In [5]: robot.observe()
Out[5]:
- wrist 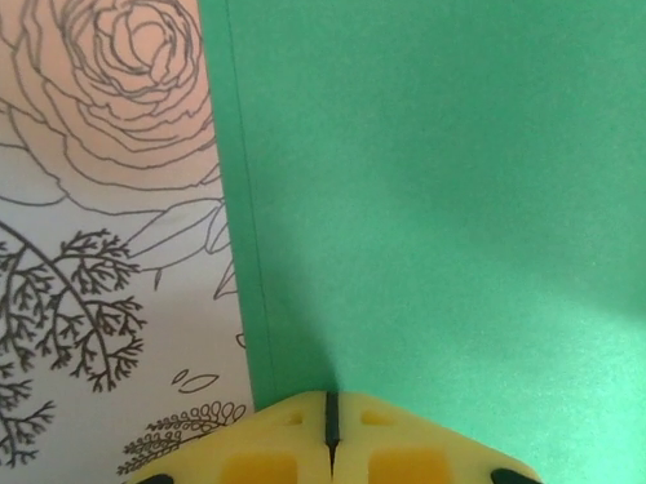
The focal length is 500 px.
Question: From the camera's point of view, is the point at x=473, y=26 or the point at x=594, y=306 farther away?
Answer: point at x=594, y=306

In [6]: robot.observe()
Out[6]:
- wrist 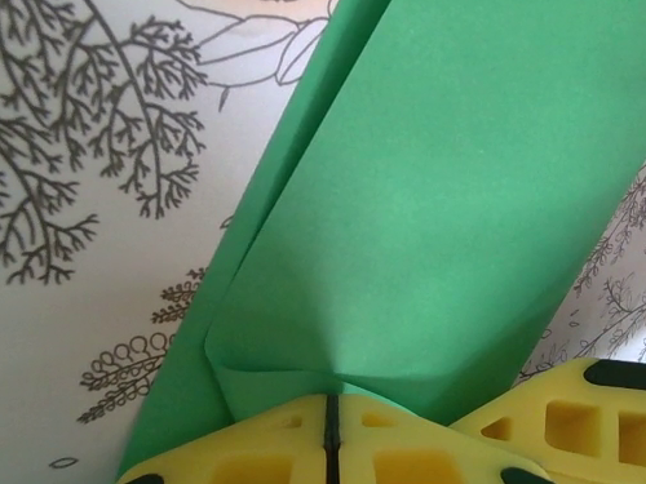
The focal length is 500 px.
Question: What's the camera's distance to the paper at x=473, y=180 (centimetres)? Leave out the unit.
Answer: 9.5

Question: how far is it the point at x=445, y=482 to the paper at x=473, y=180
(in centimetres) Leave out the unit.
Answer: 5.3

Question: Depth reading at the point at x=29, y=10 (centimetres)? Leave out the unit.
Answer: 4.9

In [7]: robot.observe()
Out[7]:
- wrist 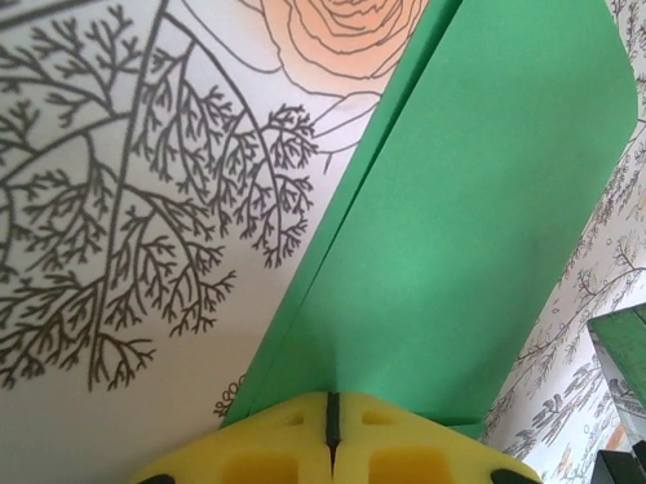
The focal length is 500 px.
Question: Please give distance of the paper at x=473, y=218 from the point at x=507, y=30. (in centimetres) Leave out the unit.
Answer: 3.8

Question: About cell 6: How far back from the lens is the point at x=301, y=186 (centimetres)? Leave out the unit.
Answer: 7.4

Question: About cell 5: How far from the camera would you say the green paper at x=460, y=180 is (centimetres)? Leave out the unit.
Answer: 9.1

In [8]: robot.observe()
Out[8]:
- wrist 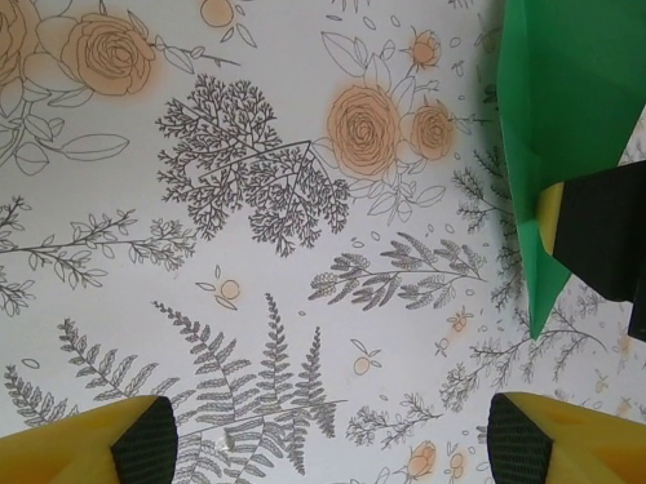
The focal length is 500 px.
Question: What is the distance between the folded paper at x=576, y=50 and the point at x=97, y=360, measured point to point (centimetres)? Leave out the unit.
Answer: 25.7

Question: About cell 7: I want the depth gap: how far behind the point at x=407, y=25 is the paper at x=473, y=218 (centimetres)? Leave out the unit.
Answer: 3.2

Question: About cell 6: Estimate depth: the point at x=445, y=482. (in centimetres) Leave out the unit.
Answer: 7.0

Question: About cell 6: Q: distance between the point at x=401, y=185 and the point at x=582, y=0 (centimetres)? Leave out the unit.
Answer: 5.3

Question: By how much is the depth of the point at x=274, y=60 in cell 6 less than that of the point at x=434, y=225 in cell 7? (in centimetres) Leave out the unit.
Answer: 3.4

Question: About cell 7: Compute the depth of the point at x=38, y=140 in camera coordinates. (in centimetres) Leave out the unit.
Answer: 4.8

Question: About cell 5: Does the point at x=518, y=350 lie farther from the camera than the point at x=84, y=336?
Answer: Yes

